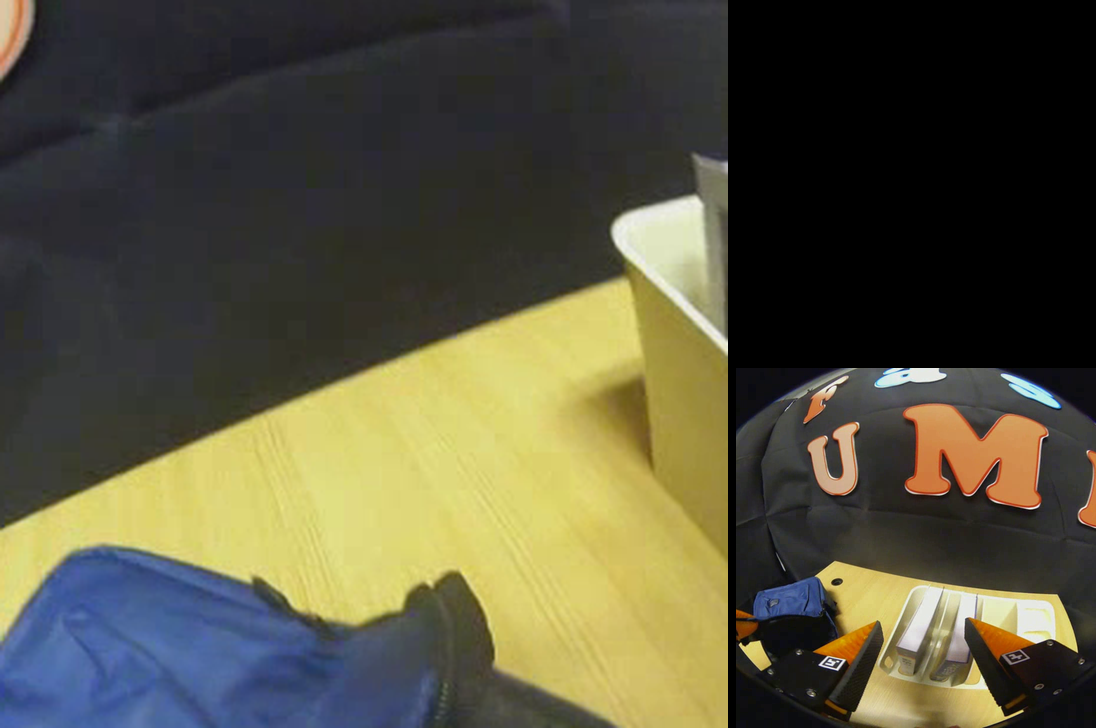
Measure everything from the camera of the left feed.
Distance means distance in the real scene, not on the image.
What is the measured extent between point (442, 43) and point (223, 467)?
0.45 metres

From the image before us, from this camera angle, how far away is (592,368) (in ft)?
2.10

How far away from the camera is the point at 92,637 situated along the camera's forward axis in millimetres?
388

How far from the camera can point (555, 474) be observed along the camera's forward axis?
1.807ft

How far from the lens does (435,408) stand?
650mm

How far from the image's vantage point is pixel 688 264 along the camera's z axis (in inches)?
18.36

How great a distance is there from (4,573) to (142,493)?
16.4 centimetres

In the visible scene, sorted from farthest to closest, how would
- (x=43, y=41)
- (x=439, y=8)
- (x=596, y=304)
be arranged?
(x=596, y=304), (x=439, y=8), (x=43, y=41)

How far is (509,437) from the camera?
0.60m

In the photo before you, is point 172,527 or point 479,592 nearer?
point 479,592

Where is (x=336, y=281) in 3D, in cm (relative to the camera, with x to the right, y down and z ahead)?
(-2.2, -8.1, 64.7)

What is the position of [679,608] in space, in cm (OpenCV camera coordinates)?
(20.4, 16.0, 42.4)

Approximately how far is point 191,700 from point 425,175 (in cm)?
47.7

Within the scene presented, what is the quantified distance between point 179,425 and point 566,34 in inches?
20.81

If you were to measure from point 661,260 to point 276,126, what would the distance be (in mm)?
289

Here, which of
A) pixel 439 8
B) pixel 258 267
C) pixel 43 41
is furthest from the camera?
pixel 258 267

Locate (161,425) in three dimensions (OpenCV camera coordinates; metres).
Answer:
(-0.187, 0.061, 0.681)

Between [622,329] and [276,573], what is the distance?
399 mm

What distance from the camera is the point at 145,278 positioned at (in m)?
0.59

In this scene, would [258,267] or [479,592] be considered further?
[258,267]

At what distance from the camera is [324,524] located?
568mm

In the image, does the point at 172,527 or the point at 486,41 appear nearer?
the point at 486,41

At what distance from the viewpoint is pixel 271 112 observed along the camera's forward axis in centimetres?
53.7
